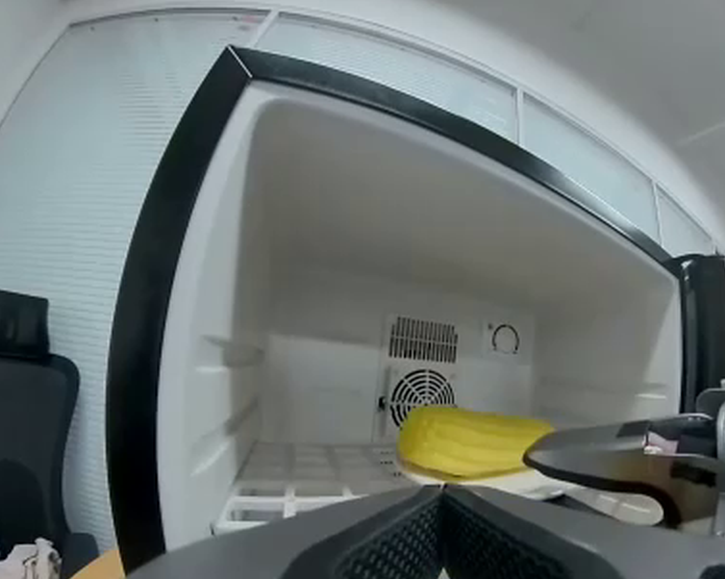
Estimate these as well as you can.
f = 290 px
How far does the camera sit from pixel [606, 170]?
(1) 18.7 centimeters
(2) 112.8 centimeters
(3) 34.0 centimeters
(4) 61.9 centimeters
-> (2)
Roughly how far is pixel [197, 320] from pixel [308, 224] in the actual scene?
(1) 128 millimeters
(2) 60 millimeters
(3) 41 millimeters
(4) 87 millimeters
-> (1)
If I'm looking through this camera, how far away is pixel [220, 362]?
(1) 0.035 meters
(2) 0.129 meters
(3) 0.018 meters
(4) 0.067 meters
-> (2)
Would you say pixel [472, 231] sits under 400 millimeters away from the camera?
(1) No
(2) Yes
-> (2)
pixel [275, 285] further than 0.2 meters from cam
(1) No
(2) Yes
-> (2)
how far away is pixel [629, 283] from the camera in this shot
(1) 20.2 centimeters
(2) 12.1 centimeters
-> (1)
